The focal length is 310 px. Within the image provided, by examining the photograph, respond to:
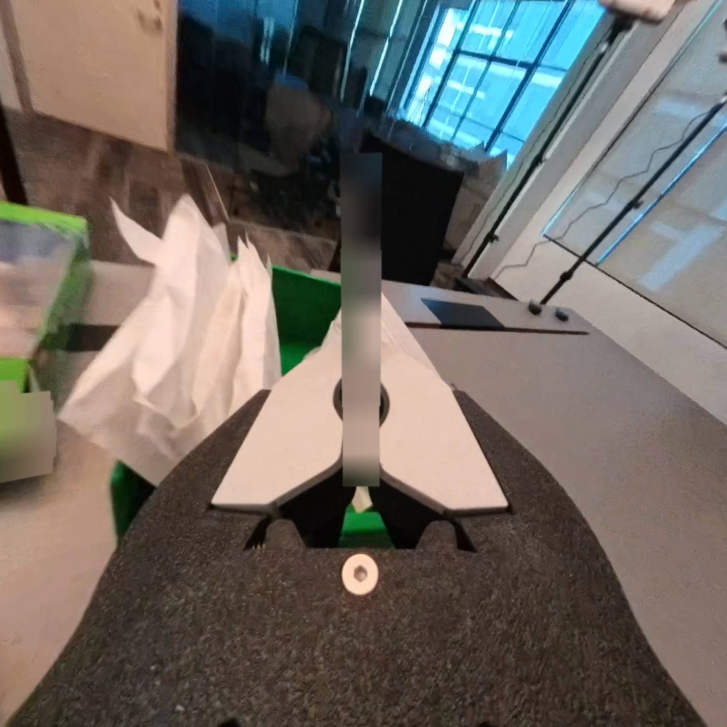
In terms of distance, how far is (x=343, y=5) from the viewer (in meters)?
3.29

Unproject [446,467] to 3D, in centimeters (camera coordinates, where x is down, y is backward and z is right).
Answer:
(2.4, -7.1, 1.9)

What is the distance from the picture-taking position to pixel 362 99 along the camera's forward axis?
10.774 ft

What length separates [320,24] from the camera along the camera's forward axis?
3.16m

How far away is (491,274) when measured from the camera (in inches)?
157.09

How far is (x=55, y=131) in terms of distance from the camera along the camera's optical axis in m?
2.19

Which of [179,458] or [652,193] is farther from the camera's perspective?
[652,193]

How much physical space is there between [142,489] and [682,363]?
3.77 m

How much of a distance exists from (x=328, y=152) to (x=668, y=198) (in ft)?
10.12

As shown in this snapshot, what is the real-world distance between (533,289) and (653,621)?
3861 mm

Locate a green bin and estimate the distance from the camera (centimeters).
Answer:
[303,299], 40.0 centimeters

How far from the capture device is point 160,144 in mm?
2883

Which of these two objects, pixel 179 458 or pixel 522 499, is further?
pixel 179 458

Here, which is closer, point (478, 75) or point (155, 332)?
point (155, 332)

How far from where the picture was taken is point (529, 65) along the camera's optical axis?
11.322 feet

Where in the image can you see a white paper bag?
[405, 342]

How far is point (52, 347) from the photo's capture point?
0.878 ft

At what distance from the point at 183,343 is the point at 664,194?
4075 mm

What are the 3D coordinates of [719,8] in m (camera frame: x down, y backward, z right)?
(-2.747, -2.363, 2.756)
